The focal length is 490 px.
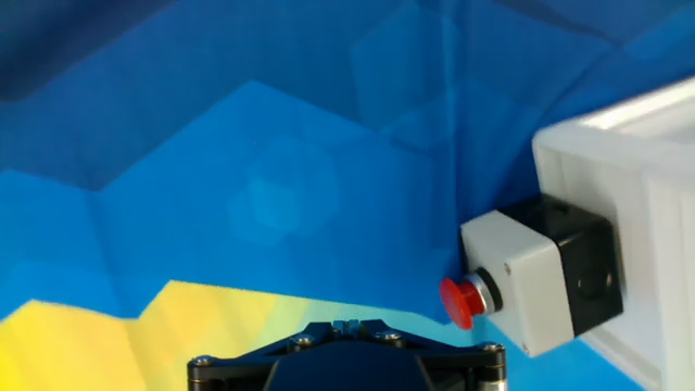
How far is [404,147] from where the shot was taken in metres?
0.32

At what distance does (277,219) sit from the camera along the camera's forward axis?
1.031ft

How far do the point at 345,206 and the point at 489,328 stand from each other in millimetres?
157

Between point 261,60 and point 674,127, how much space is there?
28.5cm

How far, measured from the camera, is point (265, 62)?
287 mm

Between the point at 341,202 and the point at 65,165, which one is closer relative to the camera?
the point at 65,165

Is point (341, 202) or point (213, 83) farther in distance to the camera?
point (341, 202)

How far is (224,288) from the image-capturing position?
0.32 m

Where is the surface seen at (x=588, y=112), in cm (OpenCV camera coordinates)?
(16.6, -6.3, 34.7)

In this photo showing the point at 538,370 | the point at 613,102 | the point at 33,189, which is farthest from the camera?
the point at 538,370

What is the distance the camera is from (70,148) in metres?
0.27

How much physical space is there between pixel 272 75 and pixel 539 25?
0.18 m

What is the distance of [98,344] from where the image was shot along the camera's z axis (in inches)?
12.13

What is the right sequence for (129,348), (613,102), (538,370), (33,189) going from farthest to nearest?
(538,370) → (613,102) → (129,348) → (33,189)

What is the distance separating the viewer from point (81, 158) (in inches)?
10.86

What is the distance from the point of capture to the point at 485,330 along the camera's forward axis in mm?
381

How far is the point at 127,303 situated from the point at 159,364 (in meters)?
0.05

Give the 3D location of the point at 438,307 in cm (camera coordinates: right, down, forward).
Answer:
(6.4, 7.8, 36.2)

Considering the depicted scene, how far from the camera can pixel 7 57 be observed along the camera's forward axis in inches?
9.99

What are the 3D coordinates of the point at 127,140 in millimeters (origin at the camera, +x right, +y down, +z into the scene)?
(-127, -35, 280)

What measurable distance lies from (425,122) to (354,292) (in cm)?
12.6

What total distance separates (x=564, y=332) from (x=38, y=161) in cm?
32.4

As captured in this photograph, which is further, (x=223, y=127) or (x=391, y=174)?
(x=391, y=174)
